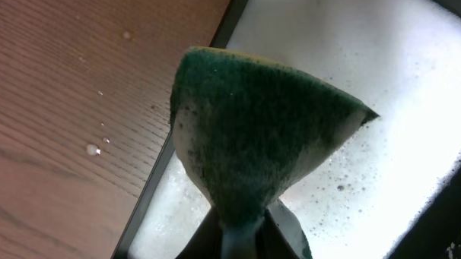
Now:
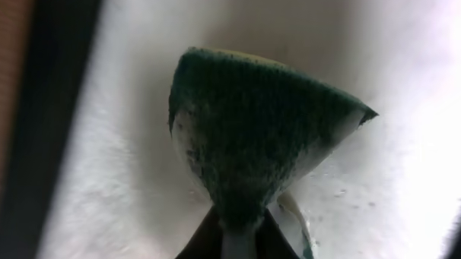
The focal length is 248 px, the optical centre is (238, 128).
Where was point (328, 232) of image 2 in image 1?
[331, 201]
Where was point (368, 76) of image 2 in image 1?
[379, 106]
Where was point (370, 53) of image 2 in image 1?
[383, 92]
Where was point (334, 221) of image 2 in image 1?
[337, 195]
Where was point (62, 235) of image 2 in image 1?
[167, 169]
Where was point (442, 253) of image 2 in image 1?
[405, 230]
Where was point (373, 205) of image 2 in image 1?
[365, 190]
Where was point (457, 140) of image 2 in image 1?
[431, 158]
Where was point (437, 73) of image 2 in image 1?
[426, 112]
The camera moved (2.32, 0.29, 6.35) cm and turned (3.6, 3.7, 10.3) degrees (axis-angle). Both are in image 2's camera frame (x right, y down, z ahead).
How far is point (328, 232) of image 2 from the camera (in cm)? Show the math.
Same point in image 1: (331, 201)
Lens distortion: small
Corrected for the turn = (331, 201) rotated by (-3.6, -3.7, -10.3) degrees = (327, 200)
Disparity in y = 200 − 232 = -32 px
Pixels from centre = 200 − 128 = 72 px
Depth = (focal length × move down − pixels from centre × move ahead) / disparity = (248 × 0.29 − 72 × 6.35) / (-32) = (71.92 − 457.2) / (-32) = -385.28 / (-32) = 12.0 cm
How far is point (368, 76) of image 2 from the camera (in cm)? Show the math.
Same point in image 1: (379, 106)
Lens distortion: small
Corrected for the turn = (379, 106) rotated by (-3.6, -3.7, -10.3) degrees = (353, 100)
Disparity in y = 100 − 76 = 24 px
Pixels from centre = 100 − 128 = -28 px
Depth = (focal length × move down − pixels from centre × move ahead) / disparity = (248 × 0.29 − (-28) × 6.35) / 24 = (71.92 − (-177.8)) / 24 = 249.72 / 24 = 10.4 cm
